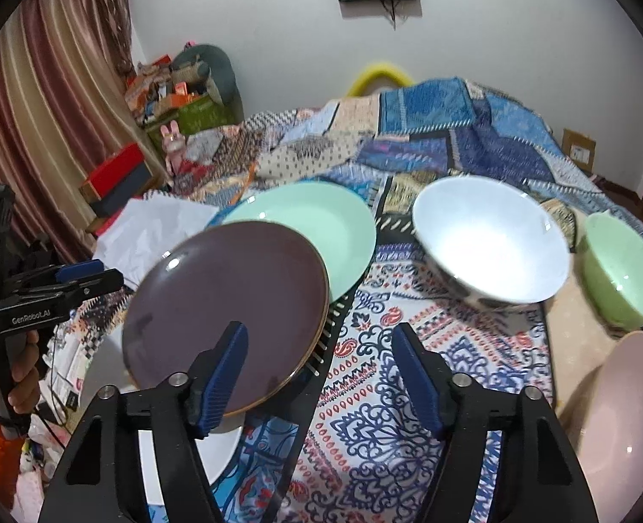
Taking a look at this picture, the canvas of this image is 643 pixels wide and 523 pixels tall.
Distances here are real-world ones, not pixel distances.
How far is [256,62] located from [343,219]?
5.031 ft

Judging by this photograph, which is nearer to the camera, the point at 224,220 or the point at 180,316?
the point at 180,316

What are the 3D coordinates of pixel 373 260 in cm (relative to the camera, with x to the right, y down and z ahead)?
(4.6, -0.1, 23.0)

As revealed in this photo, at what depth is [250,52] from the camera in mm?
1157

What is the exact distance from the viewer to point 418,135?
0.53 metres

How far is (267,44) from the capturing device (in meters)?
1.10

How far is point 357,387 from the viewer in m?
0.15

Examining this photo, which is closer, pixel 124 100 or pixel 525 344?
pixel 525 344

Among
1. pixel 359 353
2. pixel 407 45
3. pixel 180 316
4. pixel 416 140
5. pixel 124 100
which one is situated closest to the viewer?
pixel 359 353

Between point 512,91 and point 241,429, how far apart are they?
1671mm

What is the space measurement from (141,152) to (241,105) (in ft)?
2.97

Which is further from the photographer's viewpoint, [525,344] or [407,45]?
[407,45]

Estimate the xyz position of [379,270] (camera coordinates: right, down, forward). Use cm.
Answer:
(4.9, 0.8, 22.0)

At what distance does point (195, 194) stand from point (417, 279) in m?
0.63

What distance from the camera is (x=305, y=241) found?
21.9 centimetres

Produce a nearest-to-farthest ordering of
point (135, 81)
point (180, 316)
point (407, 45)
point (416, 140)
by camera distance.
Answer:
point (180, 316) < point (416, 140) < point (407, 45) < point (135, 81)

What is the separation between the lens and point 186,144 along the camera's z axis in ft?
2.68

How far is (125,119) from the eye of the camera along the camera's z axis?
3.577ft

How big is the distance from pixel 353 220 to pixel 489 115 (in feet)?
1.61

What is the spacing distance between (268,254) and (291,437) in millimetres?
150

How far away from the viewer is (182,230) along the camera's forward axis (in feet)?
1.84

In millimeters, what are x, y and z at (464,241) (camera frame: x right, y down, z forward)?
(133, -19, 219)

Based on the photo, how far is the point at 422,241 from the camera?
6.65 inches
